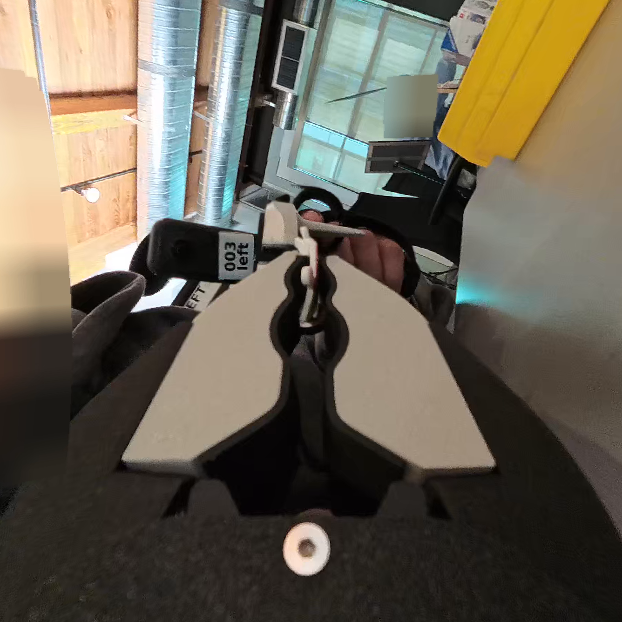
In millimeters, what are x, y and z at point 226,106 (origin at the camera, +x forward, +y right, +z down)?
(3410, -798, -1928)

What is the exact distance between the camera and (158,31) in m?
2.528

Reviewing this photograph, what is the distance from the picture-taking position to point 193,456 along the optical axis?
0.065 meters

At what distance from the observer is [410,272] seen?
0.977ft

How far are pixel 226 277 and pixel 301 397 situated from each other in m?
0.153

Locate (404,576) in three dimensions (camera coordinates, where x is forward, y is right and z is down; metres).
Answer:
(0.049, 0.012, 0.033)

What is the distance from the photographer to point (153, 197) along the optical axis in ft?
10.655

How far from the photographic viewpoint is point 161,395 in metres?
0.076

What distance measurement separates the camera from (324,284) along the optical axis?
0.120 metres

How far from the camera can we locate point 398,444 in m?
0.068

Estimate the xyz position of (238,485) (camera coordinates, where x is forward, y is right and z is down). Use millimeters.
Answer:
(72, -13, 32)

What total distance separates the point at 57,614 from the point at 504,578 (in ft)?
0.175

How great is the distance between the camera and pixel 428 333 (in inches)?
3.62

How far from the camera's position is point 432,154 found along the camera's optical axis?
226.7cm

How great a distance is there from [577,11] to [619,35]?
0.404ft
